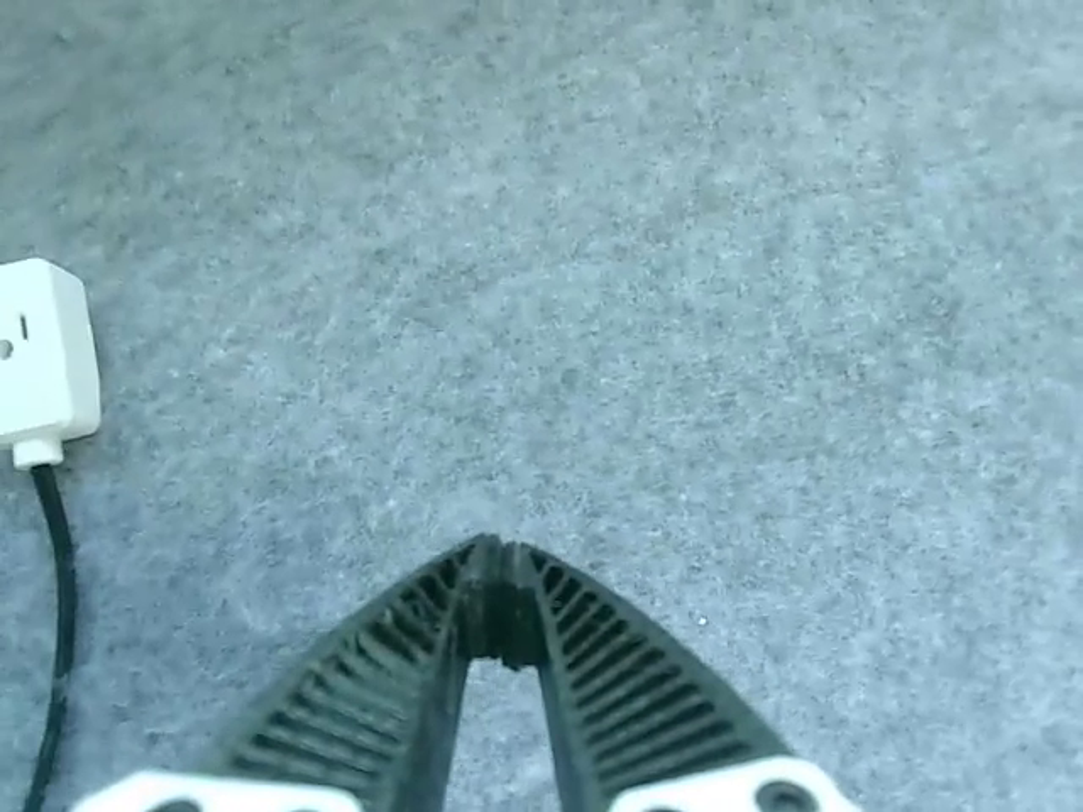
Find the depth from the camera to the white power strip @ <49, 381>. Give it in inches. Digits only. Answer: 8.2
